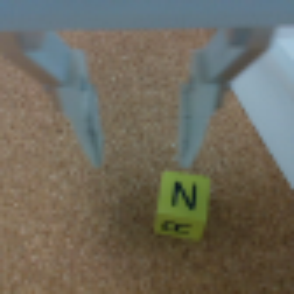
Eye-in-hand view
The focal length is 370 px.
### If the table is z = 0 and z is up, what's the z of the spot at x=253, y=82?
30 mm

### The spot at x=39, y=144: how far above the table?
0 mm

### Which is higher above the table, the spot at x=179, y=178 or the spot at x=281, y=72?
the spot at x=281, y=72

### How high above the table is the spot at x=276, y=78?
56 mm

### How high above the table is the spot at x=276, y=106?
40 mm

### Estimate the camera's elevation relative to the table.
258 mm

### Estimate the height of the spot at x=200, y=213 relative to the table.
33 mm

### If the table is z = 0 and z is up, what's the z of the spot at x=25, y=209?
0 mm

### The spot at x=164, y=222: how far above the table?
20 mm

